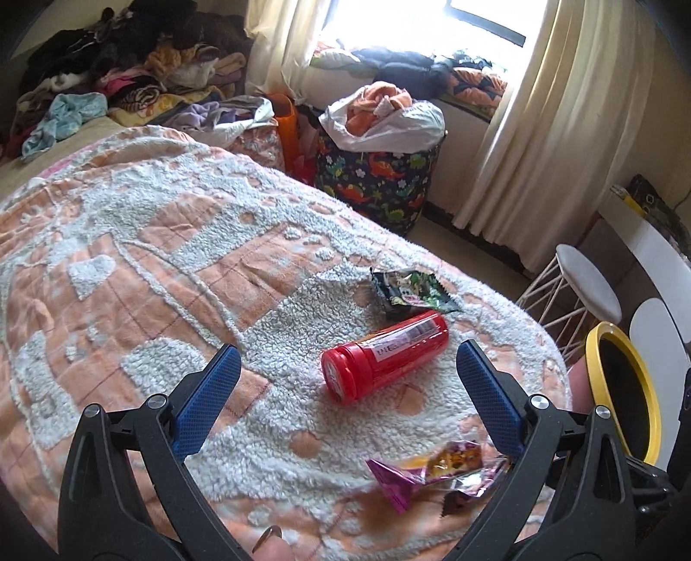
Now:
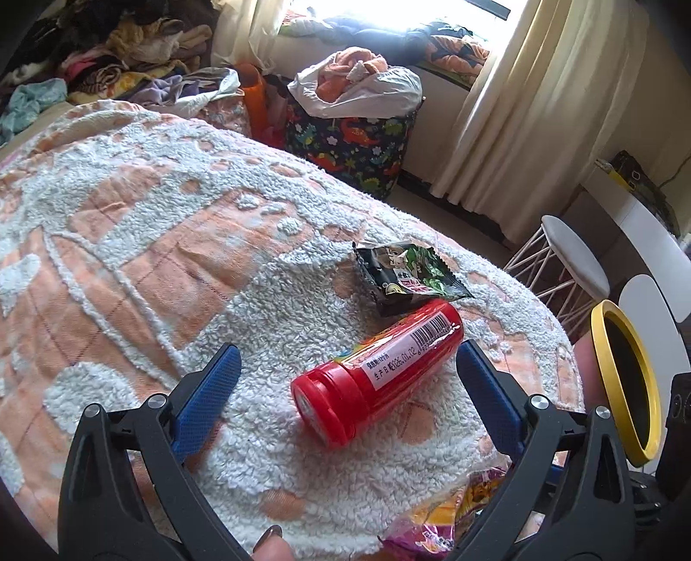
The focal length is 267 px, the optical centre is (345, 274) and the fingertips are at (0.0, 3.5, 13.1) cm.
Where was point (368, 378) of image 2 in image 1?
[374, 354]
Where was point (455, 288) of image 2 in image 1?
[449, 304]
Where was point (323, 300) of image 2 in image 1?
[347, 307]
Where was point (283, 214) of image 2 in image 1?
[319, 244]
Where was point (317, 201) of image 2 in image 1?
[345, 235]
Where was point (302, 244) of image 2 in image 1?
[334, 267]
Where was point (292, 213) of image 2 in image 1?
[326, 244]
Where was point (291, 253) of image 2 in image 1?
[325, 273]
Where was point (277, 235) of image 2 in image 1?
[315, 260]
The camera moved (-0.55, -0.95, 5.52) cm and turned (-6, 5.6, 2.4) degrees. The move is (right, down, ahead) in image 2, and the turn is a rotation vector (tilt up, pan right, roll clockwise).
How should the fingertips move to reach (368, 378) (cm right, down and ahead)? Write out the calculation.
Match in image 1: (374, 354)
Lens distortion: small
Without the rotation = (374, 354) rotated by (6, -5.6, -2.4) degrees = (350, 323)
Shift in y = 323 - 378 = -55 px
Pixels from centre = 323 - 274 = 49 px
Depth = (focal length · move down - pixels from centre · move ahead) / shift = (267 · (-0.95) - 49 · 5.52) / (-55) = (-253.65 - 270.48) / (-55) = -524.13 / (-55) = 9.5 cm
Right of the camera ≈ 0.9 cm
Down from the camera ≈ 3.9 cm
Offset = (right, down, depth) - fingertips = (0.9, 3.9, 9.5) - (0.0, 3.5, 13.1) = (0.9, 0.4, -3.6) cm
Is that point where the fingertips would close? maybe
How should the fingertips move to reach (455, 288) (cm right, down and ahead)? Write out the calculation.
Match in image 1: (449, 304)
Lens distortion: small
Without the rotation = (449, 304) rotated by (6, -5.6, -2.4) degrees = (420, 272)
Shift in x = 420 - 455 = -35 px
Pixels from centre = 420 - 345 = 75 px
Depth = (focal length · move right - pixels from centre · move ahead) / shift = (267 · (-0.55) - 75 · 5.52) / (-35) = (-146.85 - 414) / (-35) = -560.85 / (-35) = 16.0 cm
Right of the camera ≈ 7.1 cm
Down from the camera ≈ 0.9 cm
Offset = (right, down, depth) - fingertips = (7.1, 0.9, 16.0) - (0.0, 3.5, 13.1) = (7.1, -2.6, 2.9) cm
Is that point where the fingertips would close? no
